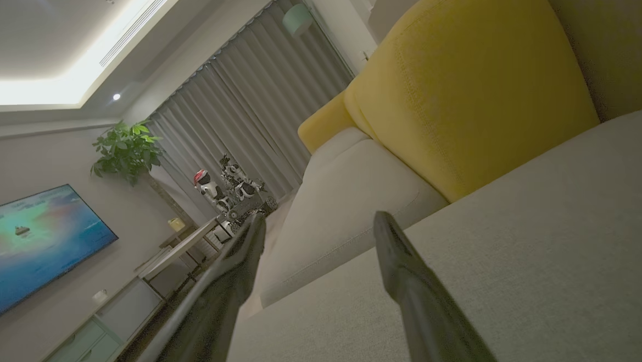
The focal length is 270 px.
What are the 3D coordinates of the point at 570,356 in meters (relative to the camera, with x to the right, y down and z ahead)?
(0.174, 0.122, 0.174)

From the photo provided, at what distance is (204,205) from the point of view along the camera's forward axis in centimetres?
409.9

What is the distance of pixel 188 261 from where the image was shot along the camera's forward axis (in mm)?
2885

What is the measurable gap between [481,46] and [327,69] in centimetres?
335.3

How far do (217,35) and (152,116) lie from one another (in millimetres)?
1486

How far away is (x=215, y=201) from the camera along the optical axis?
3.707m

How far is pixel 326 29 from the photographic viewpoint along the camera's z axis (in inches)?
126.83

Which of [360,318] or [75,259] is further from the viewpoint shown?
[75,259]

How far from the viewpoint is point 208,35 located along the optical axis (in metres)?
3.518

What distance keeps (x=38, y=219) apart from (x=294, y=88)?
2.972 m

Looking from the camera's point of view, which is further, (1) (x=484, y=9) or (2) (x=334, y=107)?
(2) (x=334, y=107)

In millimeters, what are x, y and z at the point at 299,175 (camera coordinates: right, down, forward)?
(-321, -71, 3952)

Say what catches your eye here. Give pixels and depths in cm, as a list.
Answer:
- leafy plant (126, 150): 311.3 cm
- lit television (25, 243): 191.5 cm

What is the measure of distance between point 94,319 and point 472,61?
8.674 feet

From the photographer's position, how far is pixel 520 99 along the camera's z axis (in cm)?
49.7

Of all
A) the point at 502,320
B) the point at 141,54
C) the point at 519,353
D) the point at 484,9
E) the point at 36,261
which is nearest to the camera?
the point at 519,353

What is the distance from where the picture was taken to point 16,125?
246.9cm

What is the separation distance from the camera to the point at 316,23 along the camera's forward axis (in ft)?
11.414
